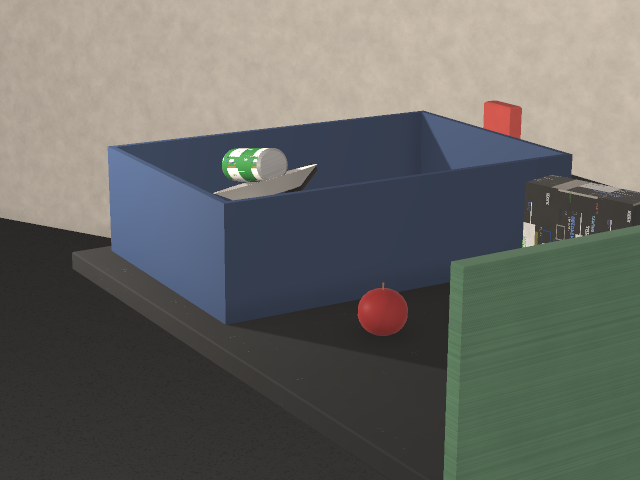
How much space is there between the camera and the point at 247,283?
6.156 ft

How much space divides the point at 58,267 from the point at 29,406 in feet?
4.35

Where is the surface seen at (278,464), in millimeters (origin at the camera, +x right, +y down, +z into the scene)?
(-108, 585, 3595)

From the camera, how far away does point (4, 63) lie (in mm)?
5655

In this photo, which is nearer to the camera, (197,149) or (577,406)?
(577,406)

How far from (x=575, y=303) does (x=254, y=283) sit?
59.7cm

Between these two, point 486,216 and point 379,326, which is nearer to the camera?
point 379,326

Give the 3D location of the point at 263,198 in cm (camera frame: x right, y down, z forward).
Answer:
(-7.6, -5.6, 185.6)

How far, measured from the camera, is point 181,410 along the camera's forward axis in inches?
154.63

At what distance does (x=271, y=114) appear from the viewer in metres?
5.06

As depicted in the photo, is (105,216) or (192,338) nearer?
(192,338)

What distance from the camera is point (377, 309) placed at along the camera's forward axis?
1.80 meters

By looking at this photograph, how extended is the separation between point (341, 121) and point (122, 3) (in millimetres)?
3106

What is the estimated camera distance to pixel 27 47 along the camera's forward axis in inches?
219.35

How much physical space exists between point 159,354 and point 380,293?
261.3cm

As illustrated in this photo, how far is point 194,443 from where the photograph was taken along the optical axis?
3716mm

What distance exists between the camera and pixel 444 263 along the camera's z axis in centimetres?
204.5

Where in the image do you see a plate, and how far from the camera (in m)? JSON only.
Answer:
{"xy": [268, 185], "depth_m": 2.039}
